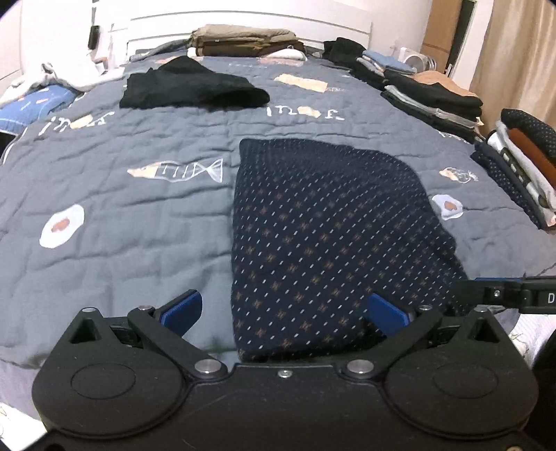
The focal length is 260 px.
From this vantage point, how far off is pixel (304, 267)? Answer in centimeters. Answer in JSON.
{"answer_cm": 17.4}

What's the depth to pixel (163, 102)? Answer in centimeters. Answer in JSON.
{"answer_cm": 48.8}

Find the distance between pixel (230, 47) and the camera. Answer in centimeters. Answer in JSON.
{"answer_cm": 114.5}

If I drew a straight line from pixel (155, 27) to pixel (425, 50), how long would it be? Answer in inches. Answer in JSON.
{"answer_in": 80.4}

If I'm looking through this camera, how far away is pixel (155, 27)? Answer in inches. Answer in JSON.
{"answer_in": 45.2}

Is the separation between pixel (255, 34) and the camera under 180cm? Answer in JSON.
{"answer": true}

